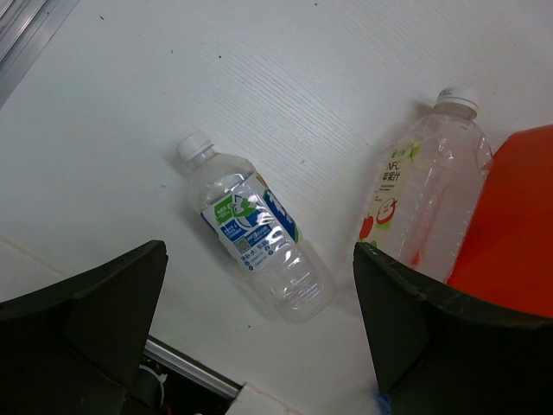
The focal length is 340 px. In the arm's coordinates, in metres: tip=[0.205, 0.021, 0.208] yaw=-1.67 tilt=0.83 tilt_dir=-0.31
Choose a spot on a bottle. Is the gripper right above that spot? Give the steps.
Bottle: at (229, 194)
Going straight down, the gripper lands at: (228, 218)
Gap right in the image ≈ 0.001 m
Gap up in the image ≈ 0.020 m
Image right, in the arm's axes = (cos(yaw), sin(yaw)) = (cos(-1.67), sin(-1.67)) = (-0.099, -0.995)
Image up, in the arm's axes = (-sin(yaw), cos(yaw)) = (0.995, -0.099)
Move = gap right · image right + gap up · image up = 0.001 · (-0.099, -0.995) + 0.020 · (0.995, -0.099) = (0.020, -0.003) m
Target = tip + move = (0.205, 0.021) + (0.020, -0.003) = (0.225, 0.018) m
Distance to move = √(0.020² + (-0.003)²) = 0.02022 m
Lined up (within 0.02 m)? 0.02022 ≥ 0.02, so no
